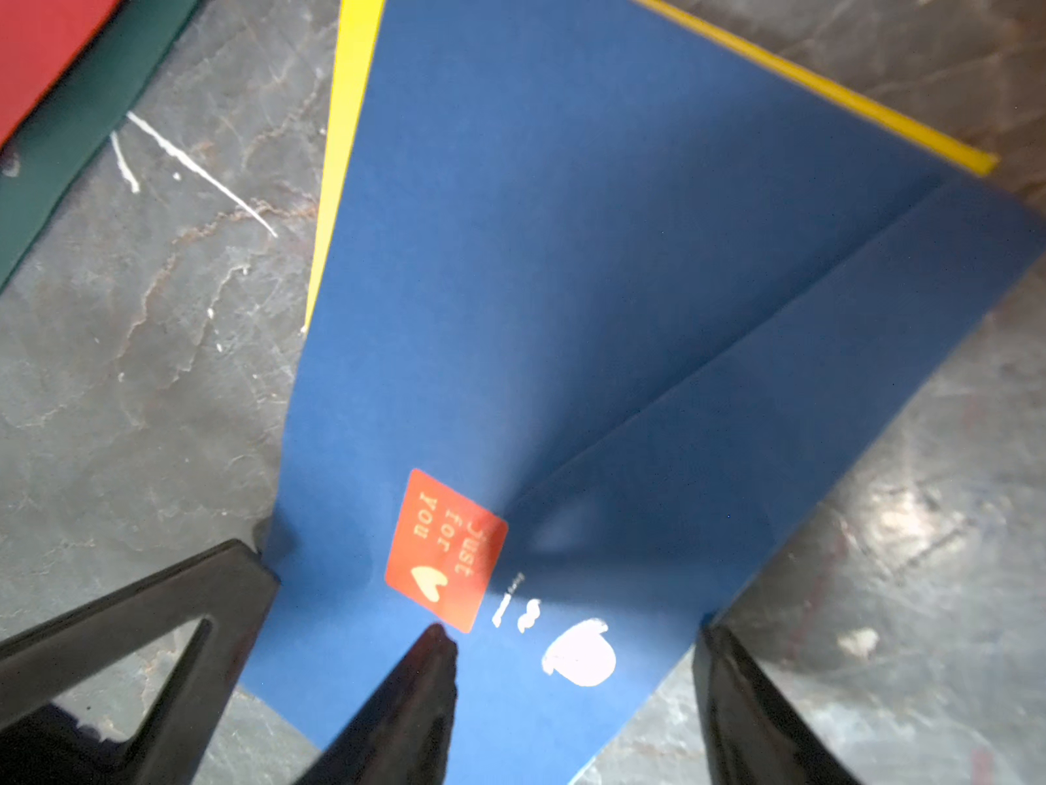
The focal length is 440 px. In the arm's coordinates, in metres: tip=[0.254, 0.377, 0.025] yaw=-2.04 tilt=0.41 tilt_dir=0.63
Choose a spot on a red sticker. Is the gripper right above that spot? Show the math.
Red sticker: pixel (446, 550)
Where the gripper would land: (598, 617)
Gap right in the image ≈ -0.041 m
Gap up in the image ≈ 0.007 m
Image right, in the arm's axes = (cos(yaw), sin(yaw)) = (cos(-2.04), sin(-2.04)) = (-0.452, -0.892)
Image up, in the arm's axes = (-sin(yaw), cos(yaw)) = (0.892, -0.452)
Move = gap right × image right + gap up × image up = -0.041 × (-0.452, -0.892) + 0.007 × (0.892, -0.452) = (0.025, 0.033) m
Target = tip + move = (0.254, 0.377) + (0.025, 0.033) = (0.279, 0.410) m
Distance to move = √(0.025² + 0.033²) = 0.041 m
Lined up (within 0.02 m)? 0.041 ≥ 0.02, so no
